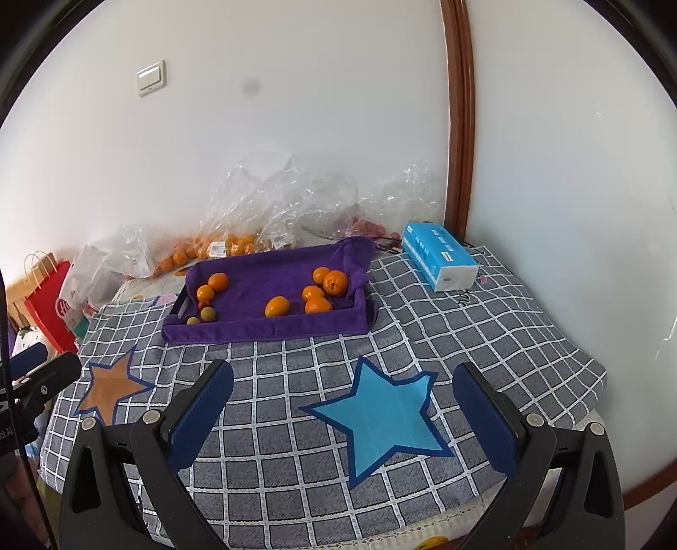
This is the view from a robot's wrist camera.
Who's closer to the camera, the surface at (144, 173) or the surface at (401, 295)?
surface at (401, 295)
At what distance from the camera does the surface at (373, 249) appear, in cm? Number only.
53.4
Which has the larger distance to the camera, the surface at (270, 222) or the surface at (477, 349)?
surface at (270, 222)
